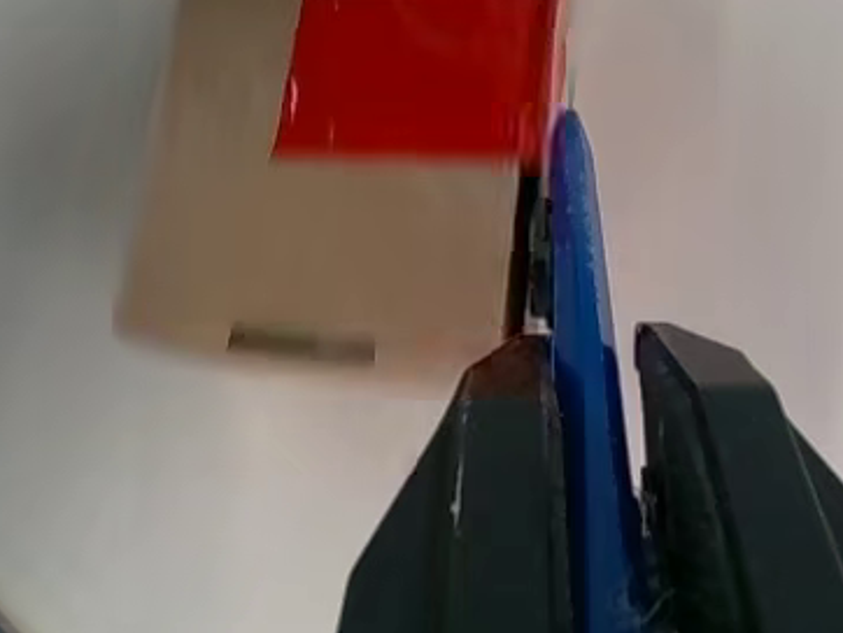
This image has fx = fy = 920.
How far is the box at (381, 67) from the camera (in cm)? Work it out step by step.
Actual size ≈ 7.8 cm
Endpoints: (175, 33), (554, 96)
Apparent size = √((554 − 175)² + (96 − 33)²) = 384 px
Depth = focal length × actual size / apparent size = 920 × 7.8 / 384 = 18.7 cm
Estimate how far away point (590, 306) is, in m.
0.093
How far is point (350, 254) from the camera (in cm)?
16.8
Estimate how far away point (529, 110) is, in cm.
17.0
